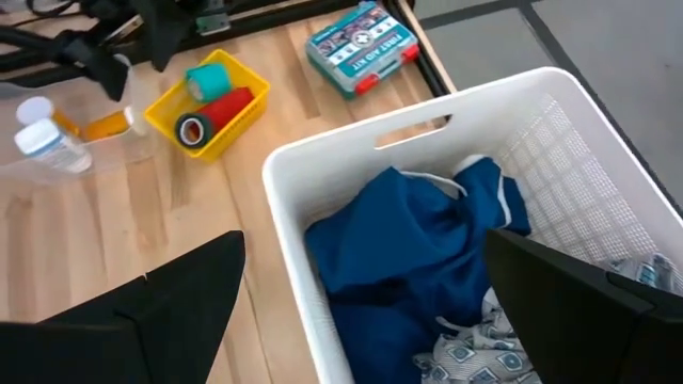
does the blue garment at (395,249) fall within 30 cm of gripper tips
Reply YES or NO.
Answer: YES.
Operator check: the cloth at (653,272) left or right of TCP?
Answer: Right, I think.
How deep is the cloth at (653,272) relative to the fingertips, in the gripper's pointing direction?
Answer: 14.9 cm or so.
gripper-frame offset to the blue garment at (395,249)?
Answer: It's 3.9 cm to the right, 10.1 cm down and 17.6 cm forward in the gripper's frame.
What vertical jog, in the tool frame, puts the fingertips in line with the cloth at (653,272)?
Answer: The gripper's vertical error to the cloth at (653,272), expressed in its own frame, is 10.8 cm down.
